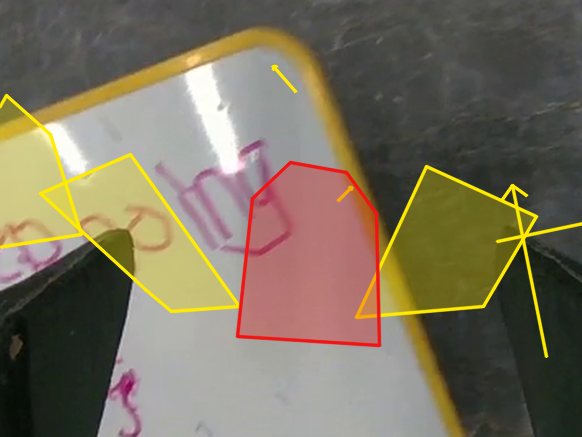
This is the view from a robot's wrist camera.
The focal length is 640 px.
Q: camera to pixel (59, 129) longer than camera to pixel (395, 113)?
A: no
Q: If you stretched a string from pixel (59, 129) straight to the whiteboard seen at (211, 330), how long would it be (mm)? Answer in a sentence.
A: It's about 100mm.
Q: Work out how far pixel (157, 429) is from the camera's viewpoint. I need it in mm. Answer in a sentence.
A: That's 307mm.
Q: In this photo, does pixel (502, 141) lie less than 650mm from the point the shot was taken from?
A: yes
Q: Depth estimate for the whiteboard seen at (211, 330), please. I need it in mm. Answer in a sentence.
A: Its depth is about 269mm.
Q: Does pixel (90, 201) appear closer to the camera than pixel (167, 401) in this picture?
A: yes
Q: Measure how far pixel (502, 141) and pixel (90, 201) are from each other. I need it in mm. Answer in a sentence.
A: It comes to 198mm.
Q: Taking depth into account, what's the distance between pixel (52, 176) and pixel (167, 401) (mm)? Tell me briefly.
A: About 114mm, straight-line.
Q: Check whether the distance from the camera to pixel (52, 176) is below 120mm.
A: no
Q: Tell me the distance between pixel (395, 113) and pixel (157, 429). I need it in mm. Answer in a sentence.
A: The distance is about 198mm.
